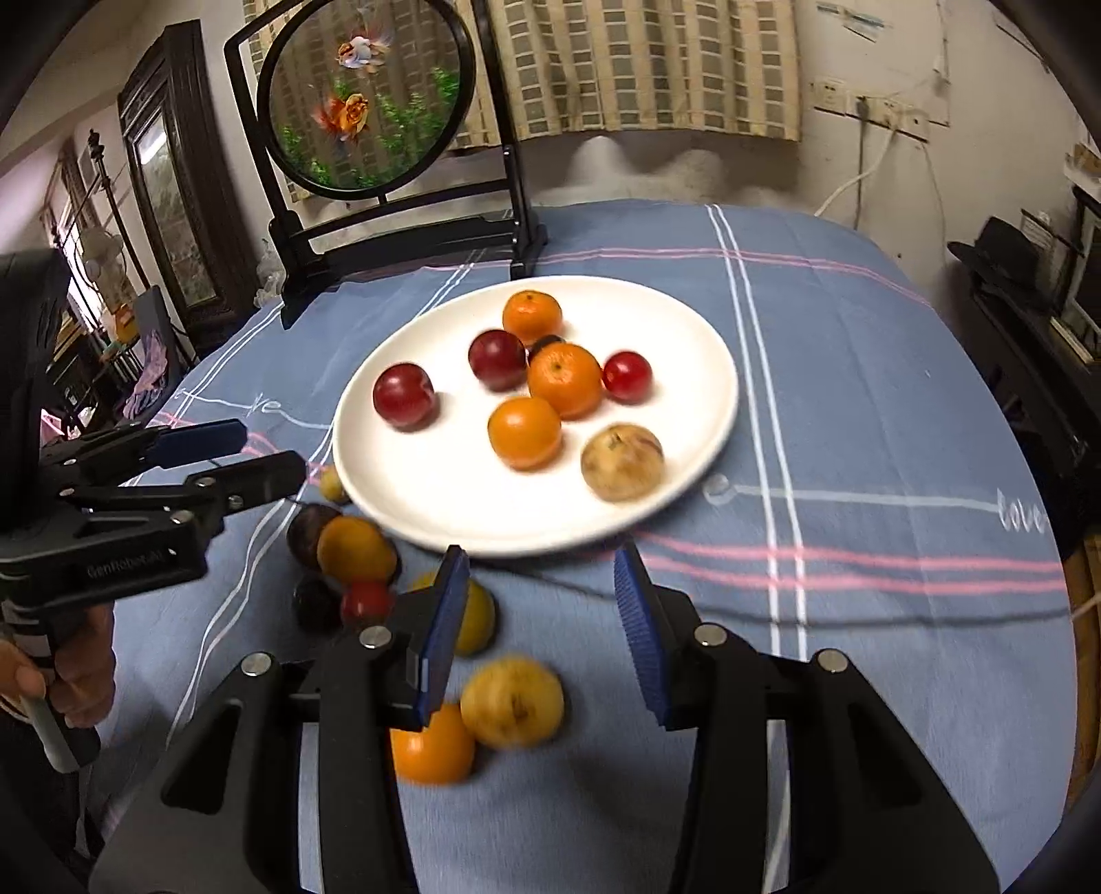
With respect to the red cherry tomato near 628,377, is the white plate near 437,485 on the right or the left as seen in the photo? left
Is a finger opening of 0.01 metres wide enough for the red cherry tomato near 628,377? no
